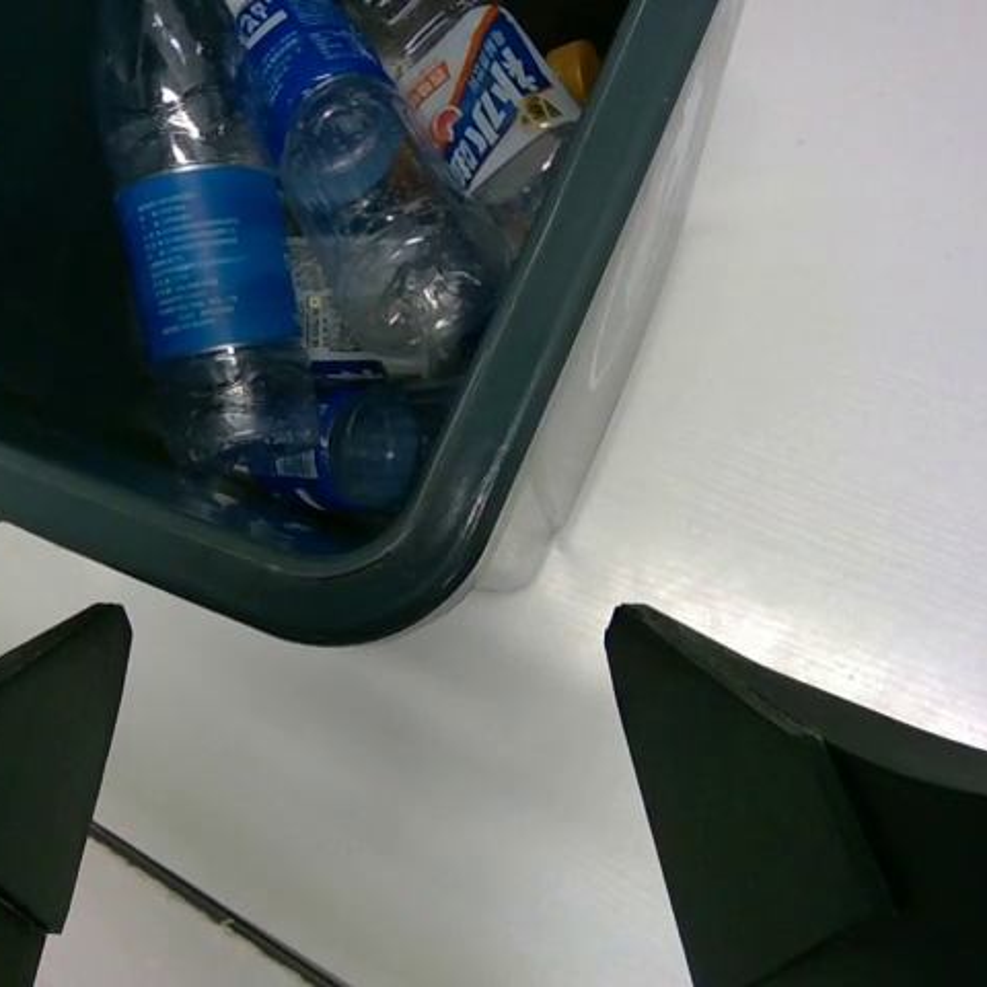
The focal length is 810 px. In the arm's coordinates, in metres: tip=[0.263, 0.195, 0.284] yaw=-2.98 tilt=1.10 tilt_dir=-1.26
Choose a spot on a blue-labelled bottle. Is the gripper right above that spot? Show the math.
Blue-labelled bottle: pixel (194, 179)
Spot straight below the gripper: (365, 621)
Gap right in the image ≈ -0.091 m
Gap up in the image ≈ 0.169 m
Image right, in the arm's axes = (cos(yaw), sin(yaw)) = (cos(-2.98), sin(-2.98)) = (-0.987, -0.161)
Image up, in the arm's axes = (-sin(yaw), cos(yaw)) = (0.161, -0.987)
Move = gap right × image right + gap up × image up = -0.091 × (-0.987, -0.161) + 0.169 × (0.161, -0.987) = (0.117, -0.152) m
Goal = tip + move = (0.263, 0.195) + (0.117, -0.152) = (0.380, 0.043) m
Length of the move = √(0.117² + (-0.152)²) = 0.192 m
Lined up (within 0.02 m)? 0.192 ≥ 0.02, so no
